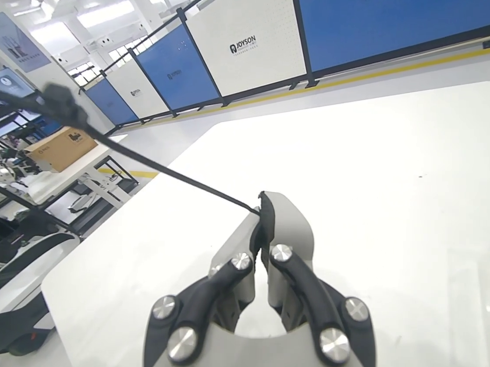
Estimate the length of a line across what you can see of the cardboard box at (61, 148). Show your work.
Actual size ≈ 19.0 cm
Opposite edges: (52, 134), (71, 163)
Size in pixels = sqrt((71 - 52)^2 + (163 - 134)^2) = 35 px
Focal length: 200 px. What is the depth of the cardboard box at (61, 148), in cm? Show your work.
Distance = focal length * actual size / size in pixels = 200 * 19.0 / 35 = 108.6 cm
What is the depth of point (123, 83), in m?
3.030
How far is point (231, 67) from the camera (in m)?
2.353
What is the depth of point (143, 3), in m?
3.451
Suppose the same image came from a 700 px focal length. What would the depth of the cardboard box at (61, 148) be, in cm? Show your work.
Distance = focal length * actual size / size in pixels = 700 * 19.0 / 35 = 380.0 cm
